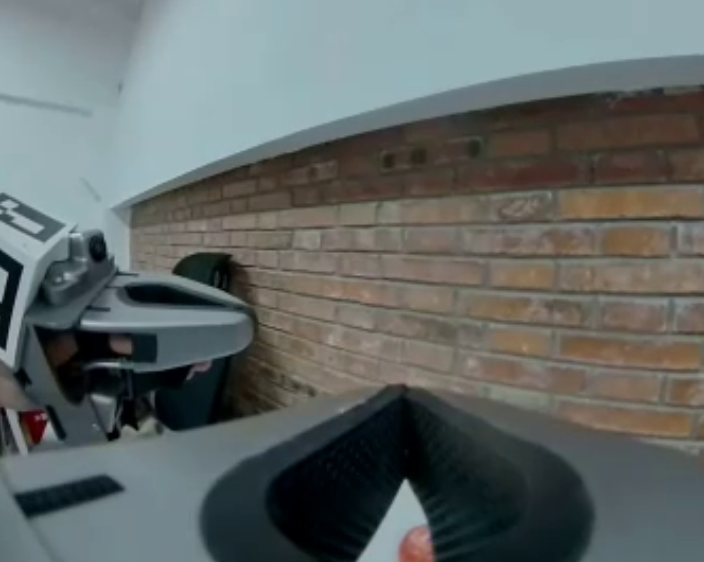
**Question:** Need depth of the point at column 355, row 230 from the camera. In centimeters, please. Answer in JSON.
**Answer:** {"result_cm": 71.1}

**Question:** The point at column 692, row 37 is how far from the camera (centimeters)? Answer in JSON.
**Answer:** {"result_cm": 16.5}

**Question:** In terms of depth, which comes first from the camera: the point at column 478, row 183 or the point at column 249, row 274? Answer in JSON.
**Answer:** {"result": "point at column 478, row 183"}

